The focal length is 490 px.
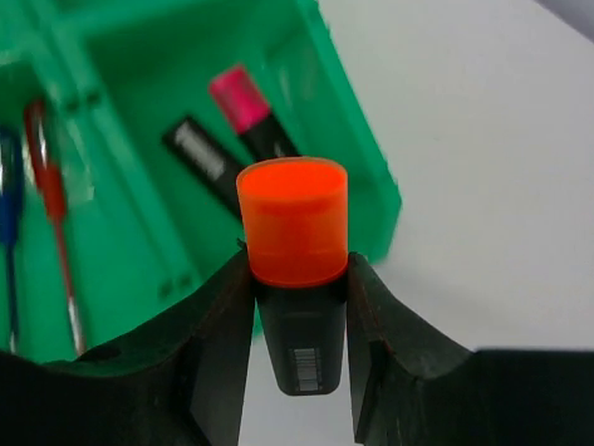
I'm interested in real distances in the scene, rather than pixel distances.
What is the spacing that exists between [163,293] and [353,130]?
121 millimetres

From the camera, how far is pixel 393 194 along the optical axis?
260 millimetres

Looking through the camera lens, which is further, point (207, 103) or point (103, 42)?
point (207, 103)

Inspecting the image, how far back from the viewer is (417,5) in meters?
0.353

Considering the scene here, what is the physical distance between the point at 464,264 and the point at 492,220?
42 mm

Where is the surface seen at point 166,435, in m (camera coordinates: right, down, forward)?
(-0.016, 0.026, 0.063)

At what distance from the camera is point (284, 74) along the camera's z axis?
0.293m

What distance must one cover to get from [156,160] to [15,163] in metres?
0.072

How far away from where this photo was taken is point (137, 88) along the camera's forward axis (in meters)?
0.291

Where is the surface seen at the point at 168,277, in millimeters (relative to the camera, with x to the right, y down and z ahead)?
(-57, 24, 223)

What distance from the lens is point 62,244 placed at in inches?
10.83

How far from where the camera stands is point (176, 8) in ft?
0.736

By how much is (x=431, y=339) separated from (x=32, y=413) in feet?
0.201

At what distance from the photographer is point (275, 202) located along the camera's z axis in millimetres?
114

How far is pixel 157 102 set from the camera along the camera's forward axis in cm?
29.5

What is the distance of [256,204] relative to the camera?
11.6cm

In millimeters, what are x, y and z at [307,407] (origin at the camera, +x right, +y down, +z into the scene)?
(7, 120, 326)

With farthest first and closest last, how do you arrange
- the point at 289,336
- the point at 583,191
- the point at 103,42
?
the point at 583,191
the point at 103,42
the point at 289,336

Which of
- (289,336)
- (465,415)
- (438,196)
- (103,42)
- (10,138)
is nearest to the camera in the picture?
(465,415)

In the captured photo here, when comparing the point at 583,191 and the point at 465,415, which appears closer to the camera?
the point at 465,415

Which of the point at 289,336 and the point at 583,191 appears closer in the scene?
the point at 289,336

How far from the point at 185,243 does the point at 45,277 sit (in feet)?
0.251

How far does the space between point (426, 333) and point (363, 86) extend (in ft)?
0.915
